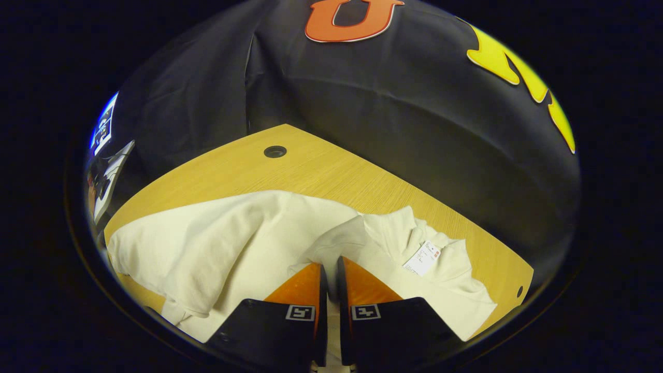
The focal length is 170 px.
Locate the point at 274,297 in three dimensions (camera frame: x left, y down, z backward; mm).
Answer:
(35, 73, -77)

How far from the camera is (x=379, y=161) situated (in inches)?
16.13

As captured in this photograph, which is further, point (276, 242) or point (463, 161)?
point (463, 161)

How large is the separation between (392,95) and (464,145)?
19.5cm

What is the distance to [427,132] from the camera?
291 millimetres

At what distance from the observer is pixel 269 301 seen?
7.2cm

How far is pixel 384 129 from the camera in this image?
1.155ft

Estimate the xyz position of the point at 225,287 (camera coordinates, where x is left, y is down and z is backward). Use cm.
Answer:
(12.9, 13.3, -13.6)

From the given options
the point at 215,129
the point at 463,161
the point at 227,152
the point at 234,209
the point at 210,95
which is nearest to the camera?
the point at 234,209

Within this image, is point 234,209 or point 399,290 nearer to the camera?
point 399,290

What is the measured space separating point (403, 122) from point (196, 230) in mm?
439

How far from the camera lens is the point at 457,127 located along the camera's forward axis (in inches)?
9.45

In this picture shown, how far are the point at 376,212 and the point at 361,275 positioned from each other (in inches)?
7.32

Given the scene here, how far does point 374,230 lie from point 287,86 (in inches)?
21.14

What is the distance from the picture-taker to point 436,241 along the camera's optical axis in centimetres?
23.8

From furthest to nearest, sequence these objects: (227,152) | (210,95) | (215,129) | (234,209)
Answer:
(215,129)
(210,95)
(227,152)
(234,209)

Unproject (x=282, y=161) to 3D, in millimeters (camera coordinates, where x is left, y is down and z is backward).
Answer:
(109, -71, -347)

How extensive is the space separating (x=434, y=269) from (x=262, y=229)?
26.1 centimetres

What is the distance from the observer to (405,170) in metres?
0.375

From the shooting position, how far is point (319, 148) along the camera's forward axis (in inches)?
16.25

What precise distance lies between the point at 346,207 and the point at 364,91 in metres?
0.295

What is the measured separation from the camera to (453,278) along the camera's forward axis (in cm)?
17.7

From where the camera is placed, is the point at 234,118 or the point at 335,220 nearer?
the point at 335,220
